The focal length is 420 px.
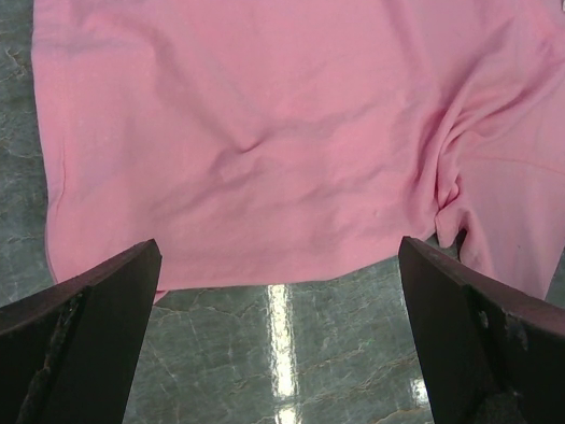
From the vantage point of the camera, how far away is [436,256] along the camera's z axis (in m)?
0.122

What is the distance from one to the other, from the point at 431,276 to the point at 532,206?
1.211ft

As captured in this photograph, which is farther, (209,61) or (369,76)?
(369,76)

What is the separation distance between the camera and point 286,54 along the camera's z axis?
35.4 centimetres

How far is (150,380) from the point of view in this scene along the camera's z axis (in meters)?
0.303

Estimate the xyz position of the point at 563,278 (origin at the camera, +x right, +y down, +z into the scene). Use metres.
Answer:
(0.289, 0.068, 0.432)

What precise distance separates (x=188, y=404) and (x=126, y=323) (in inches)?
8.67

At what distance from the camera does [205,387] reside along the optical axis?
314mm

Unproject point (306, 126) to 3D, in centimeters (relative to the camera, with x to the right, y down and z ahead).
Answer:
(2.0, -7.2, 35.3)

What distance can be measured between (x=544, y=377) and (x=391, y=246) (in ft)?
0.983

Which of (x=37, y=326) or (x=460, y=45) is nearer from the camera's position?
(x=37, y=326)

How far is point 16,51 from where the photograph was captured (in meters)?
0.290

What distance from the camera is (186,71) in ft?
1.045

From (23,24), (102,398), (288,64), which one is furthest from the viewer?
(288,64)

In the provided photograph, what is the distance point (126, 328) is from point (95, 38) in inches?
10.09

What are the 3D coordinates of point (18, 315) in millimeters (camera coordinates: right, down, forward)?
(-52, 20, 83)

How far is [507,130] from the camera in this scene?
0.421 metres

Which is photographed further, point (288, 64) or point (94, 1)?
point (288, 64)

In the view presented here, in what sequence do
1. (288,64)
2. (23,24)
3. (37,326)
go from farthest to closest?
(288,64) > (23,24) > (37,326)

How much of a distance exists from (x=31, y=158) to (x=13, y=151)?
0.040 ft

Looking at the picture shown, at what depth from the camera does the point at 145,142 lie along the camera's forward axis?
312mm

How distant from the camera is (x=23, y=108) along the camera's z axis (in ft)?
0.949

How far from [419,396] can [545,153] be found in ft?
0.913
